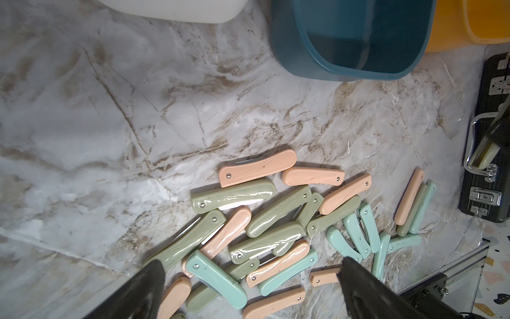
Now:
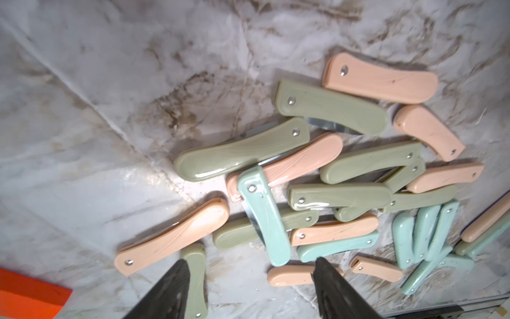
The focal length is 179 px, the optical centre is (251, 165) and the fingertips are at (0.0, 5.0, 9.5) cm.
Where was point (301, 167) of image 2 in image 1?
[228, 235]
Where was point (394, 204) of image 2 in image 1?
[315, 227]
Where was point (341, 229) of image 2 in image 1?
[282, 261]
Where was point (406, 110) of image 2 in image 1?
[286, 173]
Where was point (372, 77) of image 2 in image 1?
[248, 170]
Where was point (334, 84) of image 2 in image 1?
[226, 184]
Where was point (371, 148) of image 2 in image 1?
[276, 202]
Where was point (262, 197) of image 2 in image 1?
[205, 269]
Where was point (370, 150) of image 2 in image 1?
[275, 203]
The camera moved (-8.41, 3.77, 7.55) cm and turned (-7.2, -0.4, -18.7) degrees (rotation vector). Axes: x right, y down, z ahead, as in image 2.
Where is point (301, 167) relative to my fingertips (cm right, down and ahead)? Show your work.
Same point in image 1: (228, 235)
Lens distortion: small
With the camera's turn undone = (228, 235) rotated by (7.2, 0.4, 18.7) degrees = (213, 200)
Shift in x = 213 - 301 = -88 px
Pixels from centre = 213 - 251 = -38 px
Depth = (focal length × move right - pixels from centre × move ahead) / shift = (179 × (-8.41) - (-38) × 7.55) / (-88) = (-1505.39 - (-286.9)) / (-88) = -1218.49 / (-88) = 13.8 cm
Right of the camera = (x - centre x) × depth / focal length = (301 - 251) × 13.8 / 179 = 3.9 cm
Down from the camera = (y - centre y) × depth / focal length = (167 - 165) × 13.8 / 179 = 0.2 cm
From the fingertips = (right, down, depth) - fingertips = (3.9, 0.2, 13.8) - (0.0, 5.0, 9.5) = (3.9, -4.8, 4.3) cm
If I closed now, would that point be between the fingertips? no
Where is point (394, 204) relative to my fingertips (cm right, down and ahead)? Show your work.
Same point in image 1: (315, 227)
Lens distortion: small
With the camera's turn undone = (315, 227) rotated by (7.2, 0.4, 18.7) degrees = (295, 220)
Shift in x = 295 - 394 = -99 px
Pixels from centre = 295 - 251 = 44 px
Depth = (focal length × move right - pixels from centre × move ahead) / shift = (179 × (-8.41) - 44 × 7.55) / (-99) = (-1505.39 - 332.2) / (-99) = -1837.59 / (-99) = 18.6 cm
Right of the camera ≈ 14.9 cm
Down from the camera ≈ 3.7 cm
From the fingertips = (right, down, depth) - fingertips = (14.9, 3.7, 18.6) - (0.0, 5.0, 9.5) = (14.9, -1.3, 9.1) cm
If I closed now, would that point be between the fingertips? no
